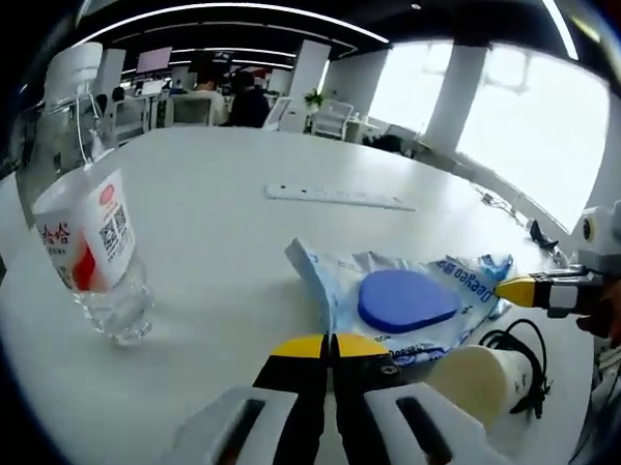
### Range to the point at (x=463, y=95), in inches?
73.5 inches.

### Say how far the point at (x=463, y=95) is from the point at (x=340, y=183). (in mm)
2878 millimetres.

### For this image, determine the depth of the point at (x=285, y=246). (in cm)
22.9 centimetres.

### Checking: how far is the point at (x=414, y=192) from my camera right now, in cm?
51.3 centimetres.

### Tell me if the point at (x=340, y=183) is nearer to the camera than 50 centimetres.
Yes.

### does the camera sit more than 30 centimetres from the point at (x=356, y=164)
Yes.

